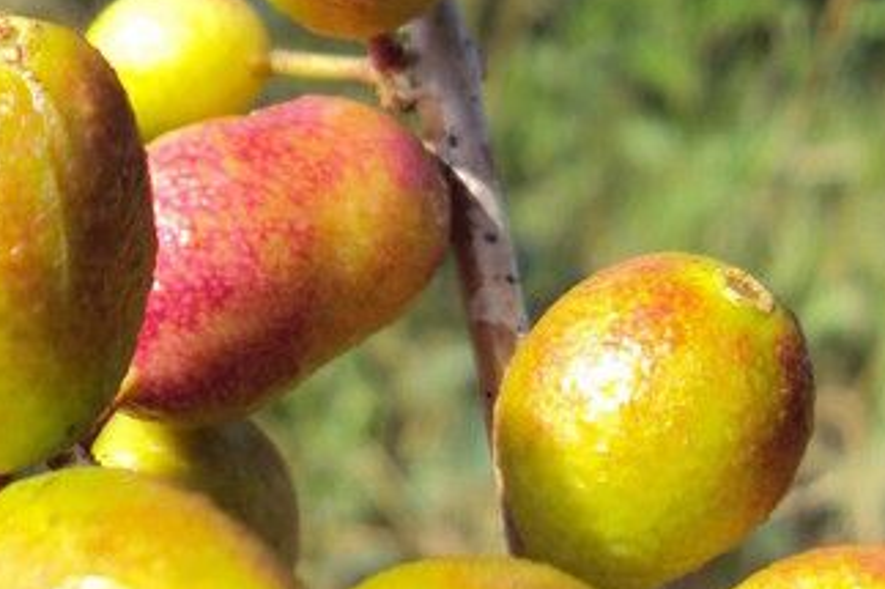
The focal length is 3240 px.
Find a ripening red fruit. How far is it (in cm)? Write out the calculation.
Pixel: (278, 250)
Edges: (130, 409), (398, 124)
Size in pixels = sqrt((398 - 130)^2 + (409 - 124)^2) = 391 px
True size ≈ 1.8 cm
Depth = focal length * true size / size in pixels = 3240 * 1.8 / 391 = 14.9 cm
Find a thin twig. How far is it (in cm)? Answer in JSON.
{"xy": [442, 31], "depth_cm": 16.0}
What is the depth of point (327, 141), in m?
0.150
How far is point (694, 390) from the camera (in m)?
0.138
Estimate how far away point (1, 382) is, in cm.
12.7
